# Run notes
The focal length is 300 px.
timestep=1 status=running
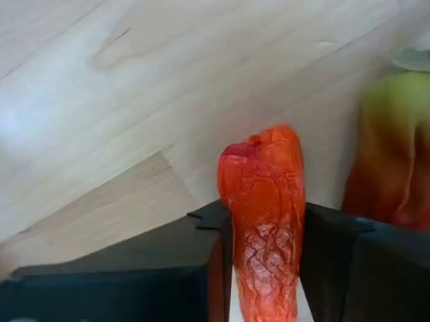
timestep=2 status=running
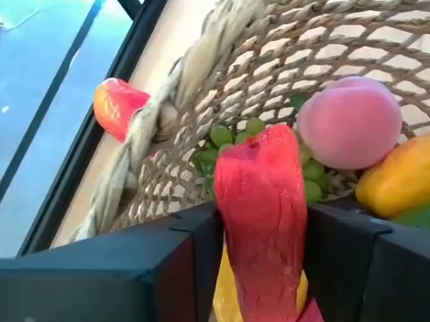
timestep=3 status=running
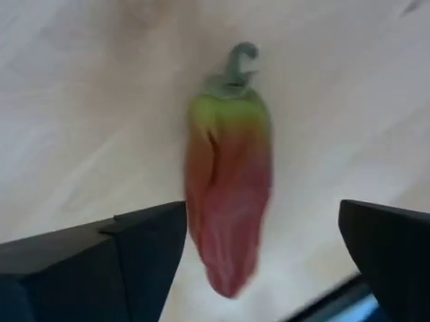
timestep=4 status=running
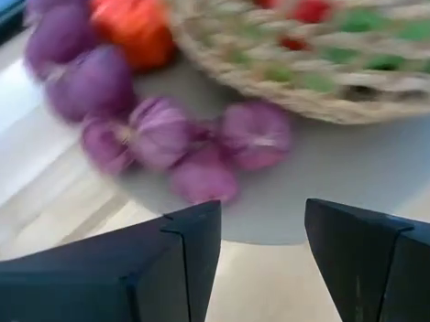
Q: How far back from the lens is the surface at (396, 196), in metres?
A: 0.226 meters
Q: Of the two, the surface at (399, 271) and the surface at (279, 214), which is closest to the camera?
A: the surface at (399, 271)
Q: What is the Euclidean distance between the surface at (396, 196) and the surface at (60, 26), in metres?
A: 0.302 meters
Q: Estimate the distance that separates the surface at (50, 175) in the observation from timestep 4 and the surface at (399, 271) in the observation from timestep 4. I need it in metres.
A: 0.278 meters
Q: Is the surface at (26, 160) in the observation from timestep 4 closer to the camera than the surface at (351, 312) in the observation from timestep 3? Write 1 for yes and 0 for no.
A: 0
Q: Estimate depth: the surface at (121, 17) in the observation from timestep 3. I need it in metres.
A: 0.117 meters
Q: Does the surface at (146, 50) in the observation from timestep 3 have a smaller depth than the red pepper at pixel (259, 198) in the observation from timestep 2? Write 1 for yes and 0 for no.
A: 0
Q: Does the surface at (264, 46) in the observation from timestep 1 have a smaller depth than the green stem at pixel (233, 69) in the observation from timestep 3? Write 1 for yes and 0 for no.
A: 1
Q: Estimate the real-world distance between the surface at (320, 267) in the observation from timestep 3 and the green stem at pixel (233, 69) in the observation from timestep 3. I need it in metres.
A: 0.155 meters
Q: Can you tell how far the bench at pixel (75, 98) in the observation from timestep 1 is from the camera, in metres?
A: 0.109 meters
